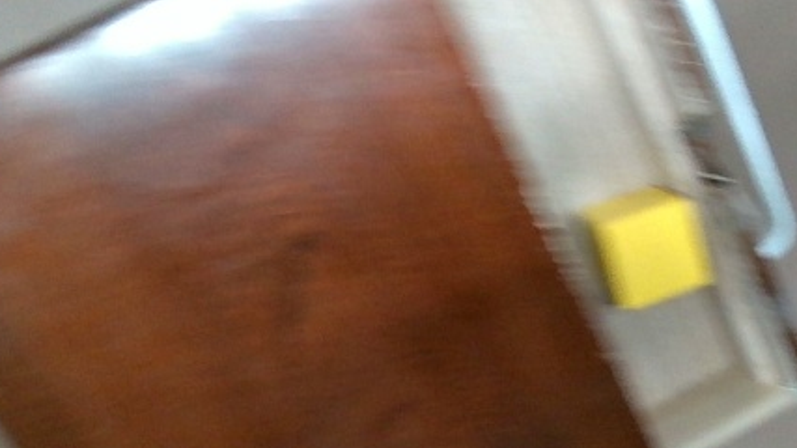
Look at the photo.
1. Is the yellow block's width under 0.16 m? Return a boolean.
True
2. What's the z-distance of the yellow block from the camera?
0.513 m.
